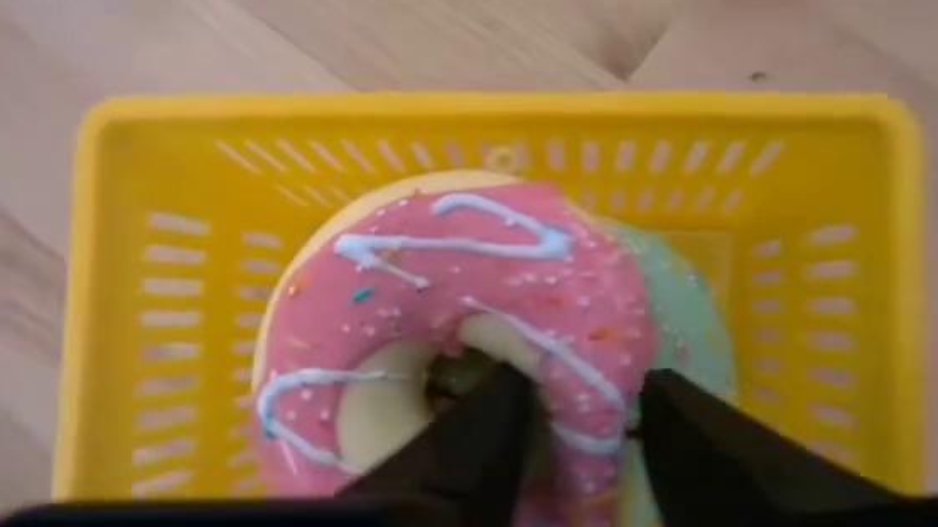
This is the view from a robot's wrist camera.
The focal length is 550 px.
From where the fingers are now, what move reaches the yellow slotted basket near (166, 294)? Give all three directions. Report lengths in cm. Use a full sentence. The yellow slotted basket near (166, 294) is 9.1 cm left, 1.3 cm up and 1.5 cm forward.
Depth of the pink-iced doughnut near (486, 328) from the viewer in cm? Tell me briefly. It's 9.3 cm away.
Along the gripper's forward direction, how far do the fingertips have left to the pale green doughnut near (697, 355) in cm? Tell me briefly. Around 1.1 cm to go.
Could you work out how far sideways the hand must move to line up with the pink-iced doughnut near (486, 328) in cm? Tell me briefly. About 1.9 cm left.
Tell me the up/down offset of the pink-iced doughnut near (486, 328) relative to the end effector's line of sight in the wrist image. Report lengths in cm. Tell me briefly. That's 1.7 cm up, gripper frame.
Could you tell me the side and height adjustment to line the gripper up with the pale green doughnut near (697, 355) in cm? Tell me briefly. 2.5 cm right and 0.1 cm up.
